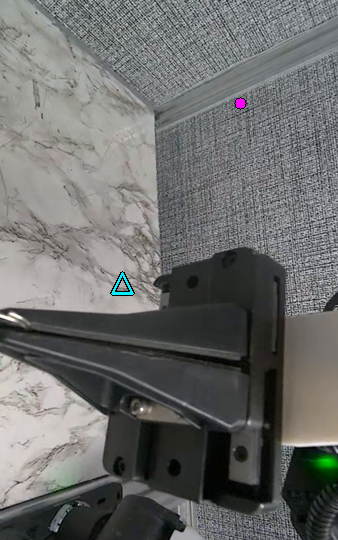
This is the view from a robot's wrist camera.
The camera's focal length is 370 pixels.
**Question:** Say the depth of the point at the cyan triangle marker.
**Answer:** approximately 63.2 centimetres

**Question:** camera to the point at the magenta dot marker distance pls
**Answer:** approximately 81.7 centimetres

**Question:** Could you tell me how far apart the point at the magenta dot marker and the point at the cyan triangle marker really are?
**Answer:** approximately 46.1 centimetres

